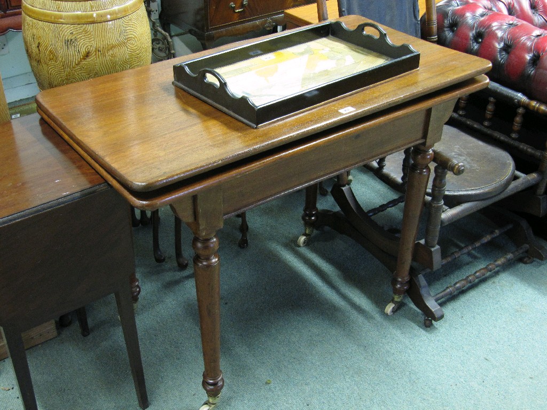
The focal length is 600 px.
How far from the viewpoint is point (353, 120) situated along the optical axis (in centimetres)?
149

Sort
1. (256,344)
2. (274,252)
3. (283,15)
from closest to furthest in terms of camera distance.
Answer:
(256,344) < (274,252) < (283,15)

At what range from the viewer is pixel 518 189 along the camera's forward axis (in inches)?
83.5

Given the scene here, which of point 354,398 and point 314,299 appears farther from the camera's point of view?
point 314,299

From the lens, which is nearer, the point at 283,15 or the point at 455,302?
the point at 455,302

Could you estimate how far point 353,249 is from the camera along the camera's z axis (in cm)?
242

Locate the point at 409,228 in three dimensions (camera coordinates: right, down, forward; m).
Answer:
(0.44, 0.08, 1.93)

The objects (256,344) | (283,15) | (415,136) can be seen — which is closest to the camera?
(415,136)

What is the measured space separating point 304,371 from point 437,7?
1.54 m

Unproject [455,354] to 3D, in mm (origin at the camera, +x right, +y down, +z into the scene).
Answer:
(600, 494, 1971)

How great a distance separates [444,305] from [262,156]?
3.75ft

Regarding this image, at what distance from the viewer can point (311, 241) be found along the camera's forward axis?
8.07ft

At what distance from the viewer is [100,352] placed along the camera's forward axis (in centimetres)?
193

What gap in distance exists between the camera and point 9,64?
3285 millimetres

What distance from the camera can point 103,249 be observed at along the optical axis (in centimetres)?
141

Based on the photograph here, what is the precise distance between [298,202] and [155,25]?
1.33 m

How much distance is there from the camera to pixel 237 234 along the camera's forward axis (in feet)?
8.12

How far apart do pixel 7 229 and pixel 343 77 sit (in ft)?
2.80

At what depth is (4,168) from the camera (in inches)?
53.0

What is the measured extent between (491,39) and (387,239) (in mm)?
835

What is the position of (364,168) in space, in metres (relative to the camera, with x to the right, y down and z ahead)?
(0.44, -0.17, 2.89)

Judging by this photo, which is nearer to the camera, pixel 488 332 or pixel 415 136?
pixel 415 136

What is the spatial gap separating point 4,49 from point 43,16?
1.76 m
